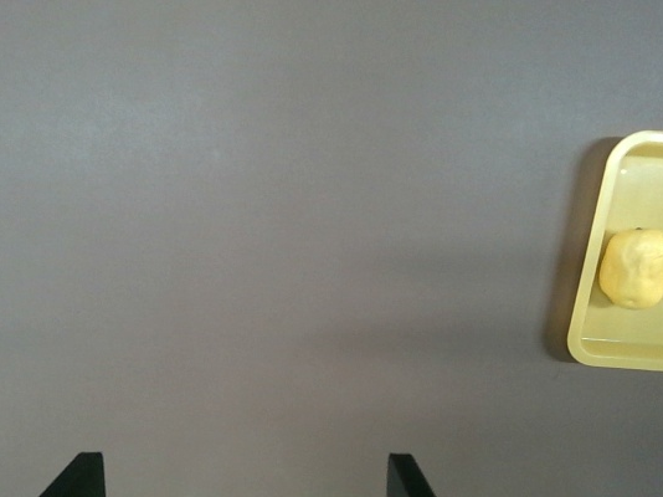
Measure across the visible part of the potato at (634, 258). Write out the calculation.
Actual span ≈ 8.7 cm
Edge pixels: (634, 229), (634, 308)
Span in pixels = 308 − 229 = 79 px
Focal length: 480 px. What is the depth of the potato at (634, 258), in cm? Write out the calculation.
Depth = focal length × actual span / span in pixels = 480 × 8.7 / 79 = 52.9 cm
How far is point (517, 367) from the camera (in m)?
0.579
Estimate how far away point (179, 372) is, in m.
0.599
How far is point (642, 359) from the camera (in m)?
0.553
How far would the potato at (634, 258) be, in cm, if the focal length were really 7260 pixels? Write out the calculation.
Depth = focal length × actual span / span in pixels = 7260 × 8.7 / 79 = 799.5 cm
